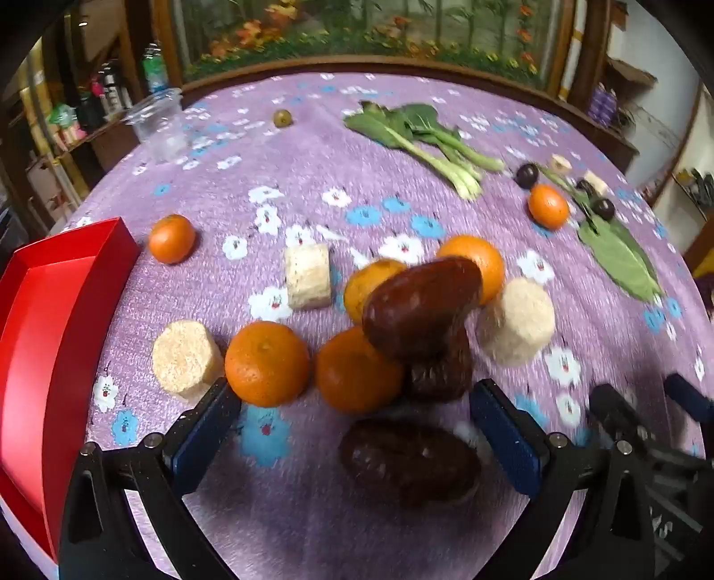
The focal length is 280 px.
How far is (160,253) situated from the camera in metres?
0.139

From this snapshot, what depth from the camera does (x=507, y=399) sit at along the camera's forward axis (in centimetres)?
8.7

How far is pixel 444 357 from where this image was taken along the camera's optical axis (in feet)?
0.304

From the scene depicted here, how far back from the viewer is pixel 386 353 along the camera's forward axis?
89 millimetres

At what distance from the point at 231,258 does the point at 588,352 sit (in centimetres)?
22.4

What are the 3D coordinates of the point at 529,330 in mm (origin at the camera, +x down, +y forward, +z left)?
(12, 96, -72)

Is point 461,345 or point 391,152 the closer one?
point 461,345

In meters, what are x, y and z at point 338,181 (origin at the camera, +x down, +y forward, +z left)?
(-0.090, 0.194, 0.013)

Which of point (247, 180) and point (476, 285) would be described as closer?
point (476, 285)

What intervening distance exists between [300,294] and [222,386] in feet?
0.168

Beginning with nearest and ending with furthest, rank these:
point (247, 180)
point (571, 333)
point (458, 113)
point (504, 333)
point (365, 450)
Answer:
point (365, 450)
point (504, 333)
point (571, 333)
point (247, 180)
point (458, 113)

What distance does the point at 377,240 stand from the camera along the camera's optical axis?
15.9 cm

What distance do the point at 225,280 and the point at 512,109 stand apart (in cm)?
58.6

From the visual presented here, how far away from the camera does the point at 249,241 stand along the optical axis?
161 millimetres

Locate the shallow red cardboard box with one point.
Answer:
(58, 321)

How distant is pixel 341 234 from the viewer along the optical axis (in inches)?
6.36

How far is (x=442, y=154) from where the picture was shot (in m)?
0.225

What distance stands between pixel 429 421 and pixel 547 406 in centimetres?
6.3
